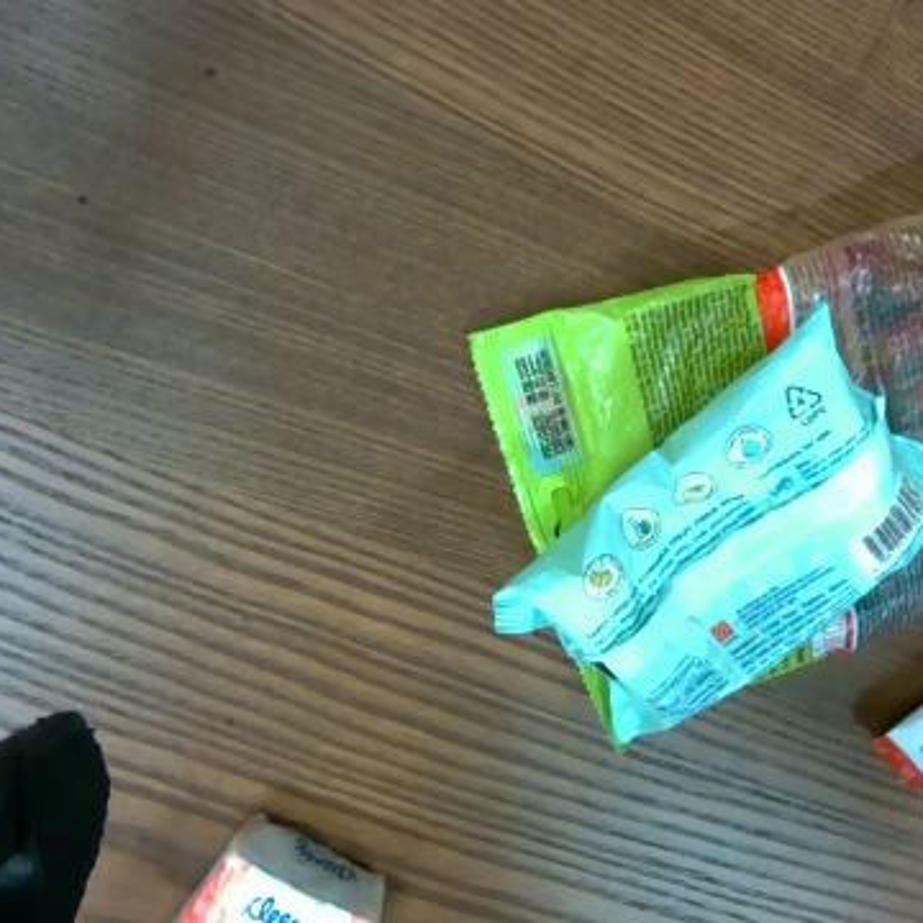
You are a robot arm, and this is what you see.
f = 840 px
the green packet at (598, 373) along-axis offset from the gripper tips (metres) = 0.15
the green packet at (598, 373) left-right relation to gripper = right
